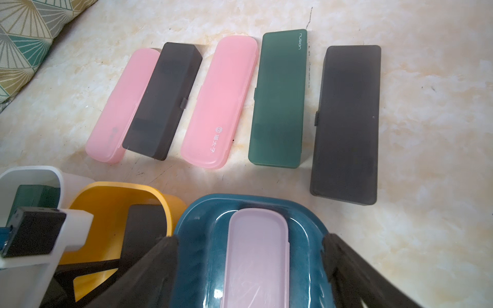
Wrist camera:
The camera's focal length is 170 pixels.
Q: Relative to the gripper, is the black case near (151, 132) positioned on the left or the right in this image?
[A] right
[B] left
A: B
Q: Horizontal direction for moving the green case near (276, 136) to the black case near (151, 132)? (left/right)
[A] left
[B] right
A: A
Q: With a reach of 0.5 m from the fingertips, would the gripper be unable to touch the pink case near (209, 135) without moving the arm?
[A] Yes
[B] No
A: B
